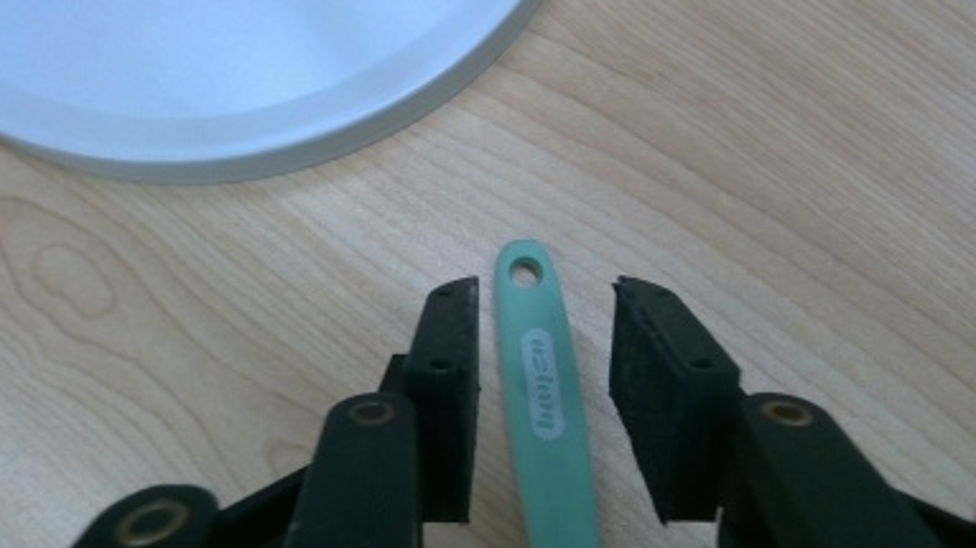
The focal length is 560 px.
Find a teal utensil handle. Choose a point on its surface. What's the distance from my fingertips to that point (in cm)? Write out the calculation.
Where the fingertips would meet: pixel (544, 319), depth ≈ 11.2 cm
Teal utensil handle: pixel (544, 409), depth ≈ 12.4 cm
Forward = object depth - fingertip depth = 12.4 - 11.2 = 1.2 cm
Right of the fingertips ≈ 0.1 cm
Down from the fingertips ≈ 2.1 cm
Total distance = sqrt(forward^2 + right^2 + down^2) = sqrt(1.2^2 + 0.1^2 + 2.1^2) = 2.4 cm
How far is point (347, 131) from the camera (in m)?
0.14
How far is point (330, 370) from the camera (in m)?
0.13
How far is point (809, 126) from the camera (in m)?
0.15
